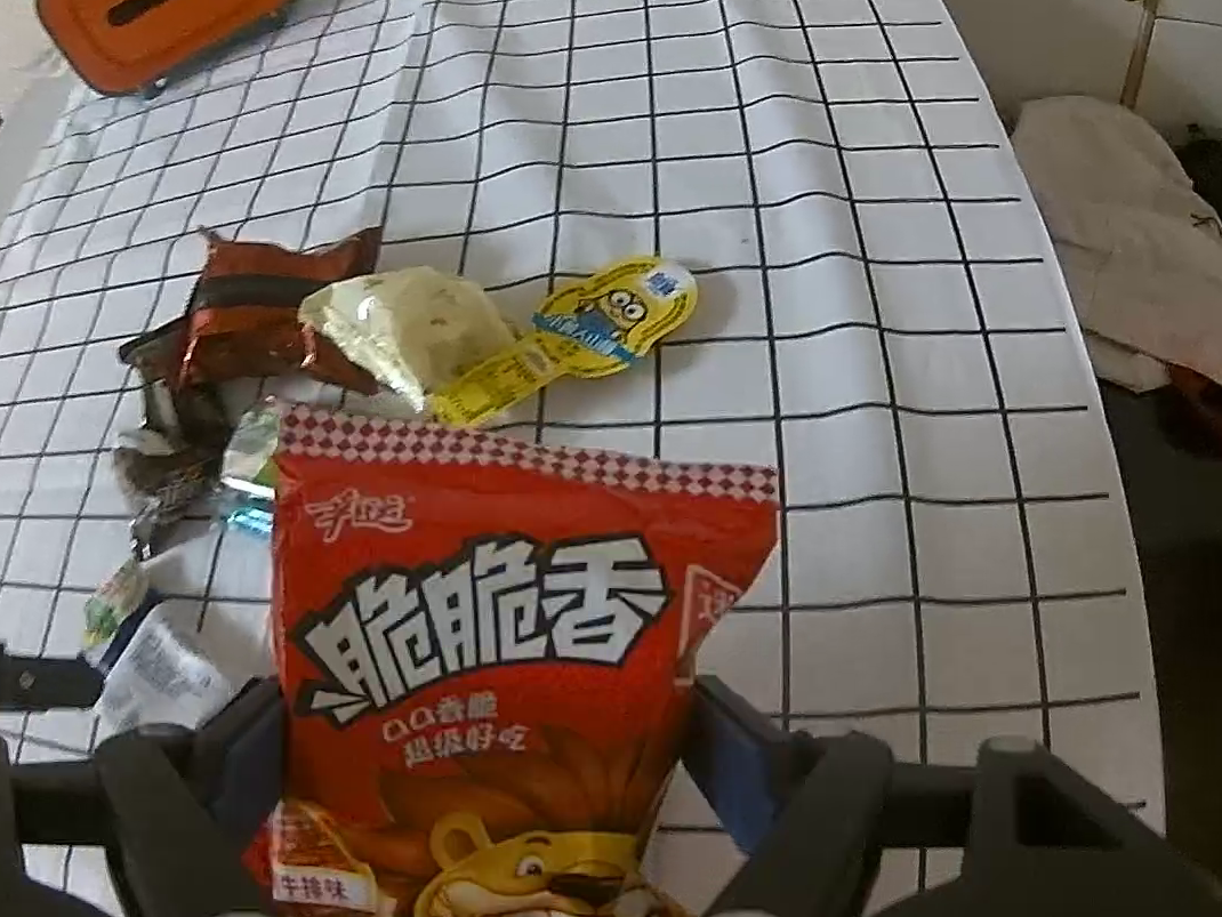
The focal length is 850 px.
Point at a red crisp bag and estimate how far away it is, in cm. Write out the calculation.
Position in the image: (492, 614)
Opposite edges: (276, 661), (685, 715)
Size in the image = sqrt((685 - 276)^2 + (715 - 661)^2) = 413 px
Actual size: about 6.1 cm
Depth = focal length * actual size / size in the image = 850 * 6.1 / 413 = 12.6 cm
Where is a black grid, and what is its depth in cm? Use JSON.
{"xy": [753, 94], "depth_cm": 39.6}
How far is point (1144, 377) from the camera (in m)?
0.541
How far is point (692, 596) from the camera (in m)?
0.121
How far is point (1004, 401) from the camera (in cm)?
28.9
